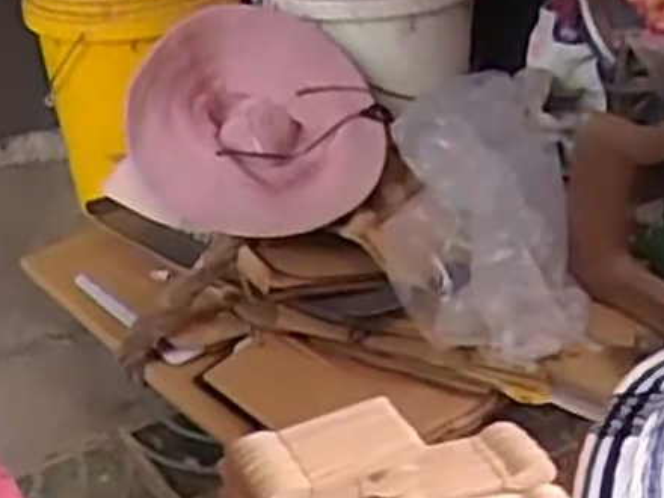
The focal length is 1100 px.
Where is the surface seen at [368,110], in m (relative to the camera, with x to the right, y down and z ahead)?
(0.044, -0.167, 1.356)

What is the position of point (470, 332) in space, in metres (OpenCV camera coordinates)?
(0.147, 0.090, 1.195)

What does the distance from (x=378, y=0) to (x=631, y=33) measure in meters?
0.32

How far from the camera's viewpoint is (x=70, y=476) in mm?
1180

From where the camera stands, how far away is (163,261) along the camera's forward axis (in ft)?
4.41

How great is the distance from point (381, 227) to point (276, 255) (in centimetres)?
12.5

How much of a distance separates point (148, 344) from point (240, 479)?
1.240 ft

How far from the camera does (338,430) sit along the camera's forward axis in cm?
93.2

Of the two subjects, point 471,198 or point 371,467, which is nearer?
point 371,467

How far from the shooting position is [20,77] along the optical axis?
158.4 cm

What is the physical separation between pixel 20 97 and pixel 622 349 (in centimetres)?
92.3

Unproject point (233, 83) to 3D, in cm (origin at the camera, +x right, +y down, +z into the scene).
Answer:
(-12.0, -20.0, 133.8)

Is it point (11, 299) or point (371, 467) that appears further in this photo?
point (11, 299)

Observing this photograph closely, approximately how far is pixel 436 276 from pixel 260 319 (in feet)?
0.67

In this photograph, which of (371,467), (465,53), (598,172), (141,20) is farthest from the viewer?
(465,53)

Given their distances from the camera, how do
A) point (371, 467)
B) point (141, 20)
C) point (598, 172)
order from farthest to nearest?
point (141, 20) > point (598, 172) > point (371, 467)

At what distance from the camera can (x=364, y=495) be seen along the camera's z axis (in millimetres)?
925

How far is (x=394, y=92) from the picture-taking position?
1434 mm

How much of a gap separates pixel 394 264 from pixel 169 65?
34.0 centimetres

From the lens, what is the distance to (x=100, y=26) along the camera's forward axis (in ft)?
4.47

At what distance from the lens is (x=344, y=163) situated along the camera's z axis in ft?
4.40

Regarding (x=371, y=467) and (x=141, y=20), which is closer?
(x=371, y=467)

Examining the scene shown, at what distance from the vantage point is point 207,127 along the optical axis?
1289 millimetres
